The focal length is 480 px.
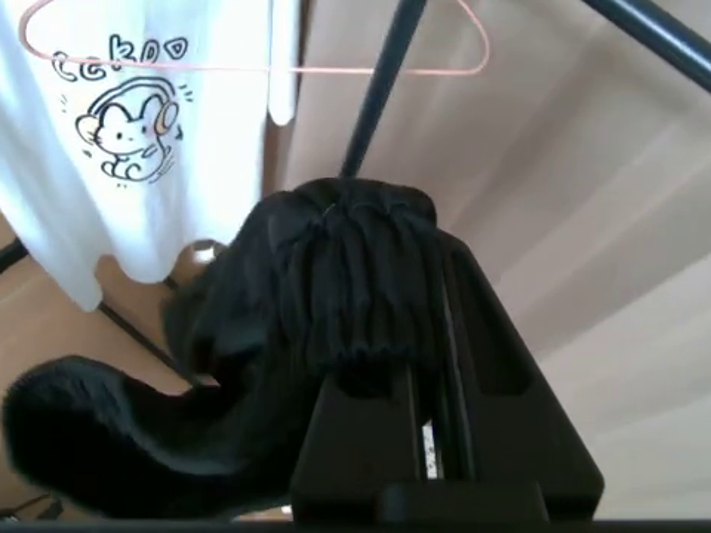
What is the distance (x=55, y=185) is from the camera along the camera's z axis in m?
0.734

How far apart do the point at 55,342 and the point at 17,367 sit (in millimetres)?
92

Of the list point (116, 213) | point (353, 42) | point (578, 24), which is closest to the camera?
point (578, 24)

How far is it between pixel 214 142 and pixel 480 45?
0.465m

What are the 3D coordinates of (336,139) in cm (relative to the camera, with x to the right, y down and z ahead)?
(-3.0, -21.4, 82.0)

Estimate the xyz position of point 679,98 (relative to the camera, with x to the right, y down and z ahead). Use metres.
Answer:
(0.335, -0.174, 0.478)

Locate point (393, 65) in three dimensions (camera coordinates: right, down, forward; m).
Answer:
(0.029, -0.149, 0.357)

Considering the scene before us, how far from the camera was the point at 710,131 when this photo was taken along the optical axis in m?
0.478

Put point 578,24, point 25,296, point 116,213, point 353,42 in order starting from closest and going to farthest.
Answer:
point 578,24, point 353,42, point 116,213, point 25,296

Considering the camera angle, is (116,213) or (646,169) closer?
(646,169)

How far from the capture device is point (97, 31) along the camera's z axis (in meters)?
0.558

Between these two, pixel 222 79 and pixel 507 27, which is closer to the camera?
pixel 507 27

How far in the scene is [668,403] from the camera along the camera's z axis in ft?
2.520

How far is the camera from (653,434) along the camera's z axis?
84.1cm

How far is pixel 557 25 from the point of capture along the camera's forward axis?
0.501 meters

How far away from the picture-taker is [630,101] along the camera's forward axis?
51.1 centimetres

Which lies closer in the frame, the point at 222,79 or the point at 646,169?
the point at 646,169

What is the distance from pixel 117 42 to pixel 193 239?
0.527m

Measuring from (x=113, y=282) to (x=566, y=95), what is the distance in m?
1.194

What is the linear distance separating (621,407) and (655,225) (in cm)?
42.0

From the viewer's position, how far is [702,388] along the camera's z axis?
27.72 inches

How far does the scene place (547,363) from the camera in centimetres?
87.9

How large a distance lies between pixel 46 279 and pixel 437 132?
111.7 cm
